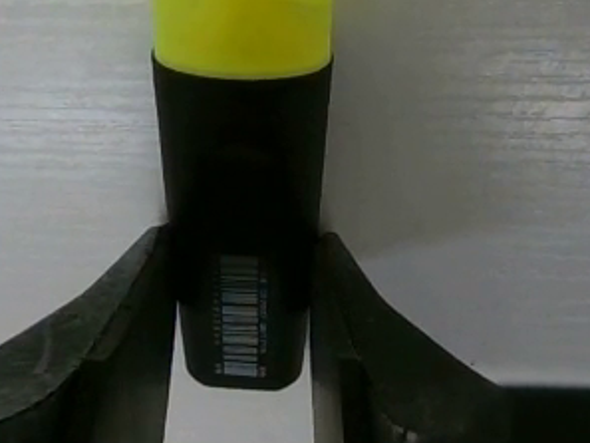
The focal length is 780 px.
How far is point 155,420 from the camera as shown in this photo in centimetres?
12.2

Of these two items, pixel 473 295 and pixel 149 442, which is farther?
pixel 473 295

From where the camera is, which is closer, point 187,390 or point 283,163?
point 283,163

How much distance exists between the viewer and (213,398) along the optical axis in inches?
7.06

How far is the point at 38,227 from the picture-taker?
152 mm

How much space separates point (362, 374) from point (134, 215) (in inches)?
3.07

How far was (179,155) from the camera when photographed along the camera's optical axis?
0.125m

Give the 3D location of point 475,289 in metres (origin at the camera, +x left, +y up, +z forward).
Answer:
(-0.036, -0.013, 0.157)

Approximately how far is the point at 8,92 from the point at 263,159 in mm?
48

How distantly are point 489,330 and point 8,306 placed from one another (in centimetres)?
10.0

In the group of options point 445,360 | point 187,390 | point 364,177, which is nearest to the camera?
point 445,360

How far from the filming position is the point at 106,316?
10.0cm

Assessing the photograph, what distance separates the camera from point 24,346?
3.56 inches

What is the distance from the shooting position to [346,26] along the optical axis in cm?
12.4

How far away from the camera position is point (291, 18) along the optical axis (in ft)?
0.357

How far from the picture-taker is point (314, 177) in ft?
0.430

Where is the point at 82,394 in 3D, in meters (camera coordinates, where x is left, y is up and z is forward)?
(0.021, -0.017, 0.077)

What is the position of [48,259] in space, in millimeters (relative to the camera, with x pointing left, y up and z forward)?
(49, -7, 156)

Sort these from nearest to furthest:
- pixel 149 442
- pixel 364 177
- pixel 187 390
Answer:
1. pixel 149 442
2. pixel 364 177
3. pixel 187 390

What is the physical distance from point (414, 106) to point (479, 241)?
1.28 inches

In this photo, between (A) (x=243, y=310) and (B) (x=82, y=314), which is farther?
(A) (x=243, y=310)

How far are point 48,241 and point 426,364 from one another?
0.305 feet
